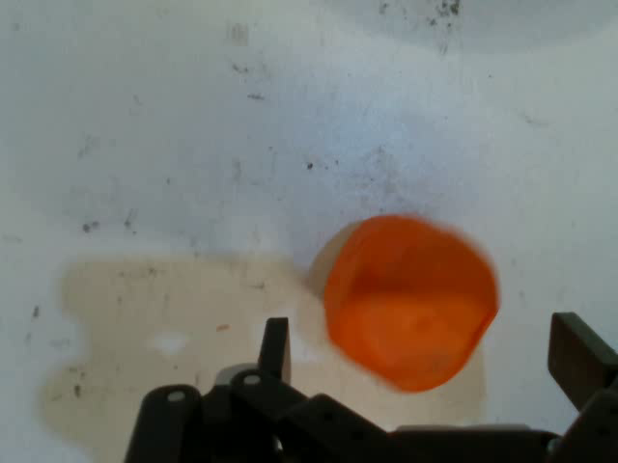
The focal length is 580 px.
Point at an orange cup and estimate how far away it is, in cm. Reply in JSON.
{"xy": [410, 302], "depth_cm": 21.3}
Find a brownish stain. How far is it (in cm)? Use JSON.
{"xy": [165, 319], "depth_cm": 24.7}
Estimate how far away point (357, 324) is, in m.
0.211
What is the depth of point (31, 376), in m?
0.243
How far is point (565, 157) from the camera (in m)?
0.257
